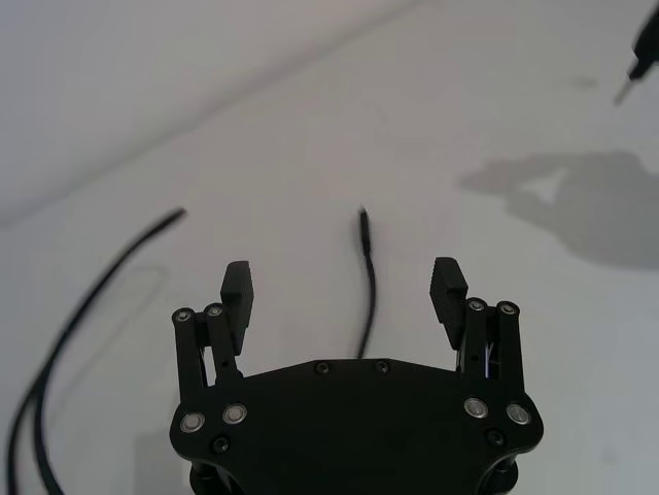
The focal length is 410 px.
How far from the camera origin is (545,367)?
209 mm

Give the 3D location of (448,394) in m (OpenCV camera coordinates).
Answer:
(0.030, 0.037, 0.104)

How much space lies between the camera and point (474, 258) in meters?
0.265

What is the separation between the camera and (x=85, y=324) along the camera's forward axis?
310mm

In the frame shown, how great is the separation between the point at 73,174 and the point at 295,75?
298mm

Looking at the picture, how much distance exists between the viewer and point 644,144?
298 mm

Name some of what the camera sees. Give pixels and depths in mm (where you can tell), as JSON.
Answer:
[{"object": "cable", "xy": [373, 293]}, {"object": "bench", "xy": [494, 123], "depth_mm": 358}]

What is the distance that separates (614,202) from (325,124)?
26.9 cm

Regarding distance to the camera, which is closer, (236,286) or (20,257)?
(236,286)

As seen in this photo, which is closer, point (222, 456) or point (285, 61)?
point (222, 456)

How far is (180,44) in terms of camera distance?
46.2 cm

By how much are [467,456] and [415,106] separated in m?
0.376

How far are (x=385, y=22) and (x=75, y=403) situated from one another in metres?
0.593

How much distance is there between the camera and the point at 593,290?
0.230m

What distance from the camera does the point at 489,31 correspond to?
1.593 ft

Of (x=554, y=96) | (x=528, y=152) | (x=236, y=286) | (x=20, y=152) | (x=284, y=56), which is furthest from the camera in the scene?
(x=284, y=56)

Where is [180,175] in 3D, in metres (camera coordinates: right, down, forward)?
(-0.157, -0.080, 0.426)

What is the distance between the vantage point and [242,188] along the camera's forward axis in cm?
38.2
